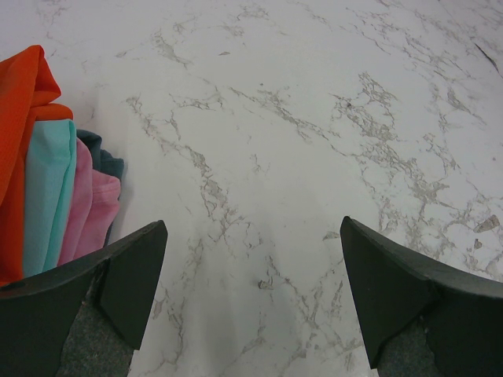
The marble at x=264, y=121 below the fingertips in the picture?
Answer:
No.
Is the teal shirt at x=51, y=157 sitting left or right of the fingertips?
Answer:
Left.
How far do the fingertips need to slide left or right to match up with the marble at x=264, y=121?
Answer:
Right: 0.010 m.
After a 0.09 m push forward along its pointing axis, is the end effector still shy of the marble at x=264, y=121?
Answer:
Yes.
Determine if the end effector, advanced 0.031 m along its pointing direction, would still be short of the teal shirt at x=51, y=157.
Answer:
Yes.
